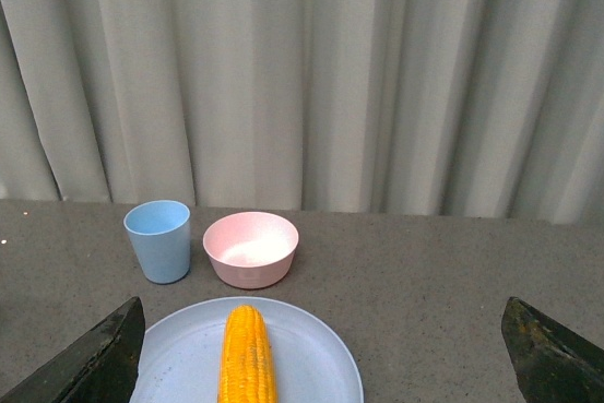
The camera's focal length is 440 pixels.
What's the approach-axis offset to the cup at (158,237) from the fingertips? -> 34.1 cm
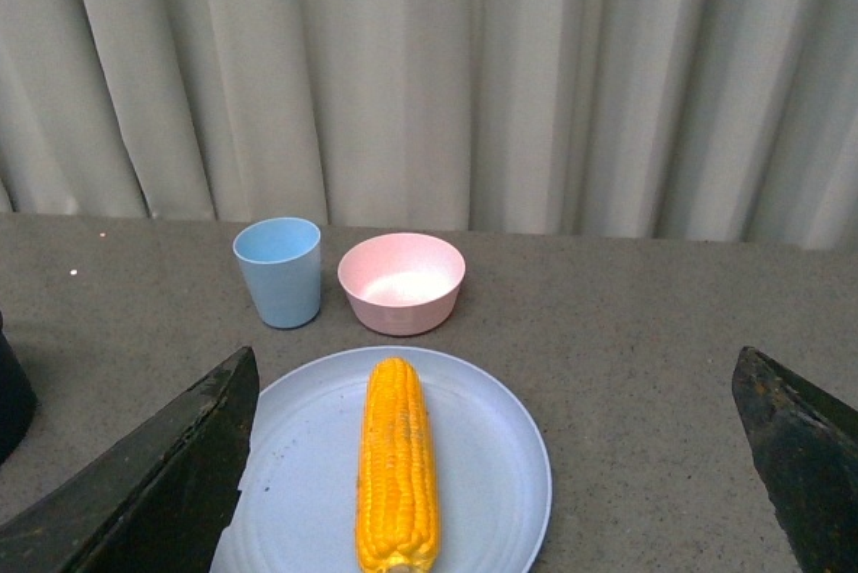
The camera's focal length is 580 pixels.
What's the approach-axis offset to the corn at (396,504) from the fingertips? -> 13.1 cm
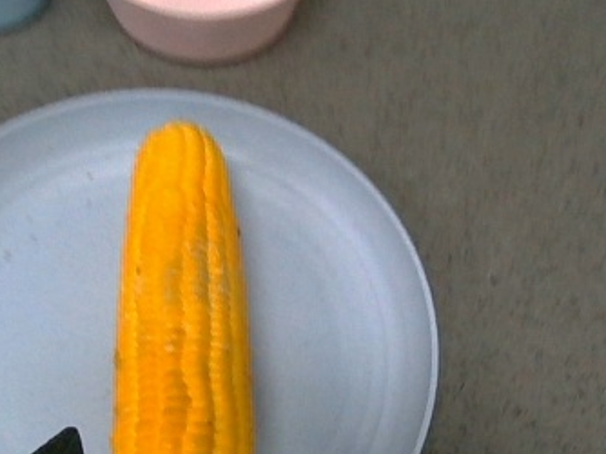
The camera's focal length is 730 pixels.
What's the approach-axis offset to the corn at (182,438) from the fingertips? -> 10.3 cm
